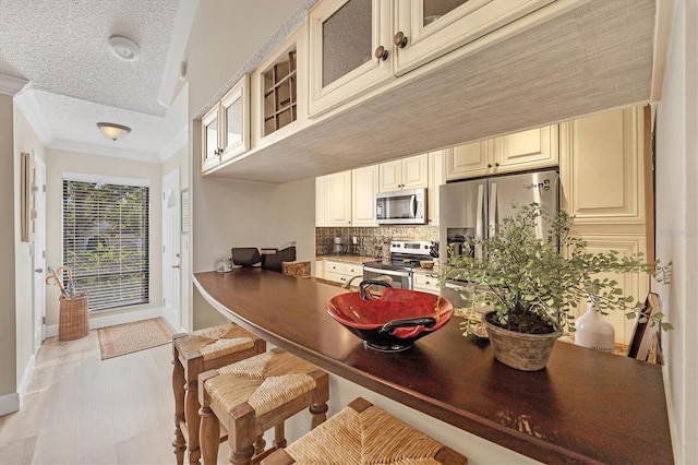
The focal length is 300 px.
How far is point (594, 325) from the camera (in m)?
0.815
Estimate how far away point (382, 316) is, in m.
0.905
